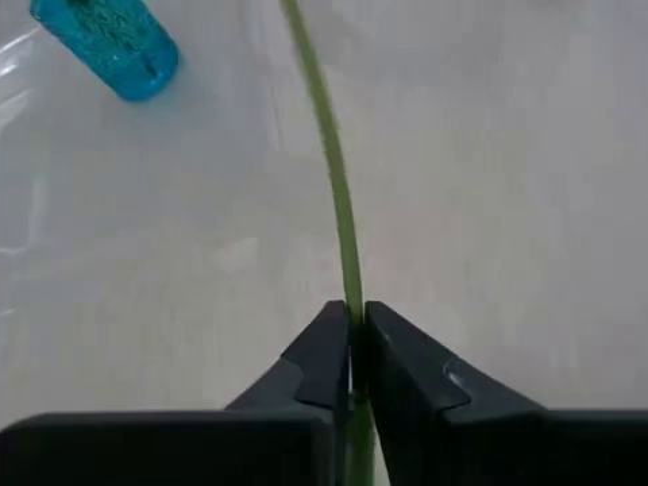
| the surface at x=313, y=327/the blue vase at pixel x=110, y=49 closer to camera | The surface at x=313, y=327 |
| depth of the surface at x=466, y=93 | 10.2 in |
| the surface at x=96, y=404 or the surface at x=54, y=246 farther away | The surface at x=54, y=246 |
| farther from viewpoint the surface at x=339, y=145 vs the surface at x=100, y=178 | The surface at x=100, y=178 |
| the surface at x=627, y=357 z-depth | 7.4 in |
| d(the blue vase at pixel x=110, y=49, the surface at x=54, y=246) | 5.9 in |
